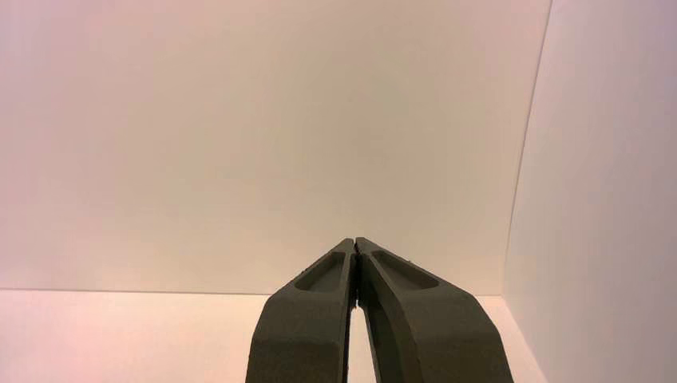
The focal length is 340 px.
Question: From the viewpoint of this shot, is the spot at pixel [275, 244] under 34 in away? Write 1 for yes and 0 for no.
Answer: 1

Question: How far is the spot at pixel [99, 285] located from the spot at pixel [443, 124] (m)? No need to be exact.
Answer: 0.73

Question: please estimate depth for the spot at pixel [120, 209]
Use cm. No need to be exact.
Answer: 61

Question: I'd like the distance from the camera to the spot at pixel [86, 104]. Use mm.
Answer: 541

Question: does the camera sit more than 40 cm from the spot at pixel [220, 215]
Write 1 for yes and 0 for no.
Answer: 1

